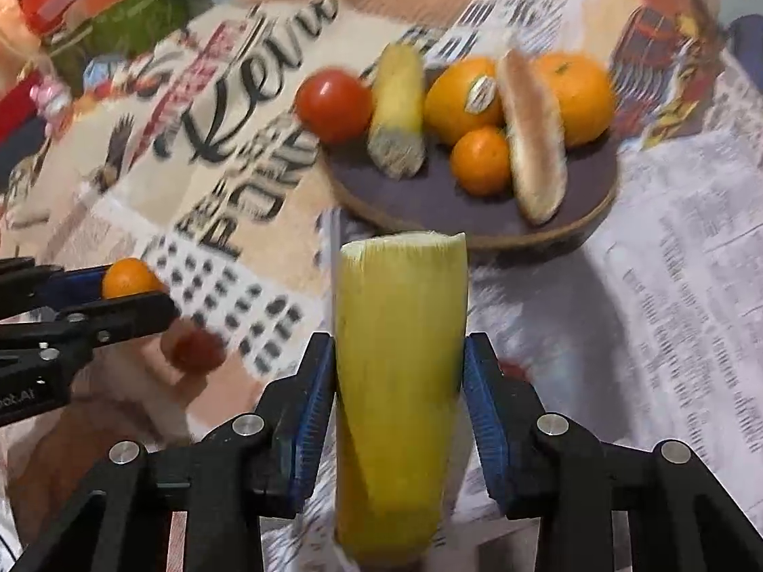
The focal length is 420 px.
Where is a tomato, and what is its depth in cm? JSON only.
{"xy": [333, 105], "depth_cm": 22.9}
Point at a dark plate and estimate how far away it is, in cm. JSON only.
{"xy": [584, 196], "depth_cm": 21.8}
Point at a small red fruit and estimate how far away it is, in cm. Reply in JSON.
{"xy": [198, 348], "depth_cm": 19.2}
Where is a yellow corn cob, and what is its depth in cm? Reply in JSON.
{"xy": [401, 372], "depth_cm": 10.5}
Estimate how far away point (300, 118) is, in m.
0.239
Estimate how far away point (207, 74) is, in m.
0.388
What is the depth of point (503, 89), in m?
0.208
